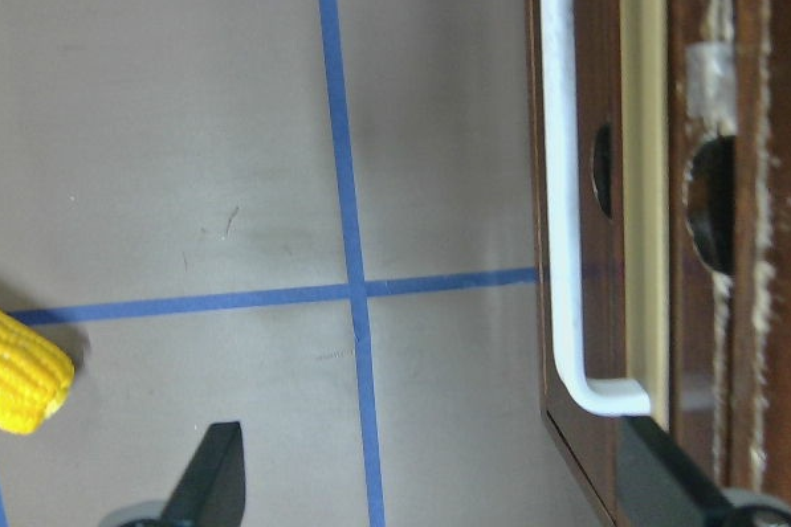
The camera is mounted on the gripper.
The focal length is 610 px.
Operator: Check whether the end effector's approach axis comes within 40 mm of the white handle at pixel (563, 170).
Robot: no
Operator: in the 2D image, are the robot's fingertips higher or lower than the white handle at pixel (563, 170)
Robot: lower
